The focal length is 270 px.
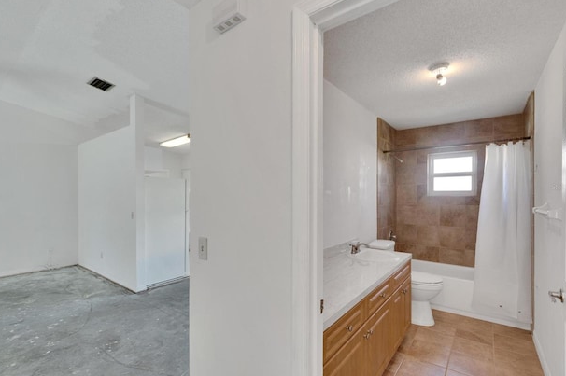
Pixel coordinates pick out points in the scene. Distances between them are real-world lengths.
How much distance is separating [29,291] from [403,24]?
546 cm

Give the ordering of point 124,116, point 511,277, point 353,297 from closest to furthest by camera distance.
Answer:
point 353,297
point 511,277
point 124,116

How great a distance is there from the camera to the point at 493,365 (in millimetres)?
2176

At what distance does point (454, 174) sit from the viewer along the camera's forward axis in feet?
12.1

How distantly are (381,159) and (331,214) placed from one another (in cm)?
152

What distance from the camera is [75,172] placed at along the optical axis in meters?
5.36

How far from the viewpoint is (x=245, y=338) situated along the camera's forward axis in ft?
3.85

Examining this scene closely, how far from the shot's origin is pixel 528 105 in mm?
2758

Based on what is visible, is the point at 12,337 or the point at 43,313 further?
the point at 43,313

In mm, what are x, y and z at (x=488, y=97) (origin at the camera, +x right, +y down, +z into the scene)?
(2092, -924, 2693)

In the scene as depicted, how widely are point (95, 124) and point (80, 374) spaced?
4784 mm

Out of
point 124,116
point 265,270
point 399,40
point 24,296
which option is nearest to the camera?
point 265,270

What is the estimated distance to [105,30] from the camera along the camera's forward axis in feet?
8.04

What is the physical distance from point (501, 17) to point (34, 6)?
347 cm

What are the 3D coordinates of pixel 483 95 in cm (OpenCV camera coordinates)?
(201, -93, 264)

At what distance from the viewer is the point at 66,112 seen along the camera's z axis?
15.9ft

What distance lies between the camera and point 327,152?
2.41m

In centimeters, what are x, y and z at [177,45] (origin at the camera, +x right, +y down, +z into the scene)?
(-99, -135, 253)

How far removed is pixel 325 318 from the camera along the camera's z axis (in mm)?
1197

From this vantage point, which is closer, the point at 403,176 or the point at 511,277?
the point at 511,277

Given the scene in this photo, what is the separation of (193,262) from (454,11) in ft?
6.45

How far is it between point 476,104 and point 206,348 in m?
3.44

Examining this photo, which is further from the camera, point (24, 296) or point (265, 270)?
point (24, 296)
